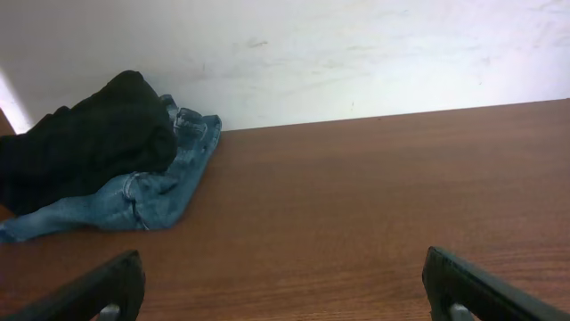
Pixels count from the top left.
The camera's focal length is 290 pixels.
1. Is the jeans at (134, 196) less than 500 mm away from the gripper tips or not? Write 1 for yes and 0 for no.
1
2. Is the black garment at (89, 146) less than 600 mm away from the gripper tips or not? Write 1 for yes and 0 for no.
1
